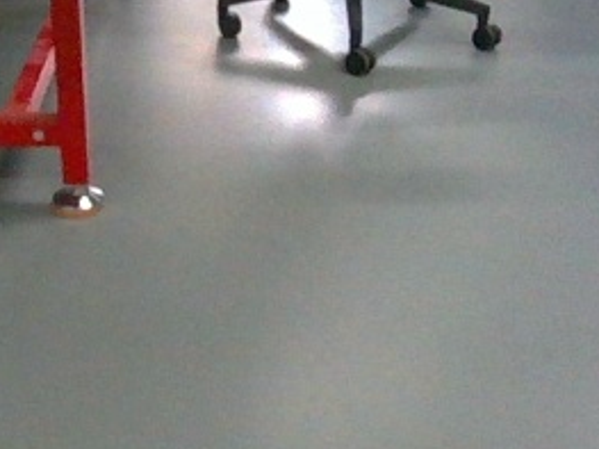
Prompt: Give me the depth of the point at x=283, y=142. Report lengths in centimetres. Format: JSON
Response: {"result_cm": 166.4}

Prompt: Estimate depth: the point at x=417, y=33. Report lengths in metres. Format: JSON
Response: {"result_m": 2.308}

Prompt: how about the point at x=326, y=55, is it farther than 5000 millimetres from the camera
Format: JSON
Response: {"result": false}

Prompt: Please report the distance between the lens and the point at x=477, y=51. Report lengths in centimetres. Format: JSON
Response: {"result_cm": 219.6}

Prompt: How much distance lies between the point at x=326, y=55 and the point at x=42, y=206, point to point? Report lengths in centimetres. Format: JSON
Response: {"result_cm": 92.8}

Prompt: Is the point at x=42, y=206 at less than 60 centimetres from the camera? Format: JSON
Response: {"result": false}

